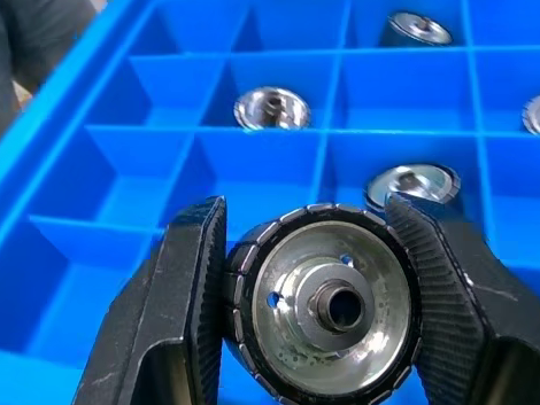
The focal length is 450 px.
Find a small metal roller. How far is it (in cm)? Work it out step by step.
Position in the image: (323, 290)
Edge pixels: (228, 320), (418, 301)
Apparent size = √((418 - 228)² + (320 - 301)²) = 191 px
Actual size ≈ 3.4 cm
Depth = focal length · actual size / apparent size = 450 · 3.4 / 191 = 8.0 cm
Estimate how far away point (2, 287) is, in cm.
15.2
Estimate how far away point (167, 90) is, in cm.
22.3
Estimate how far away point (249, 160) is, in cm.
18.5
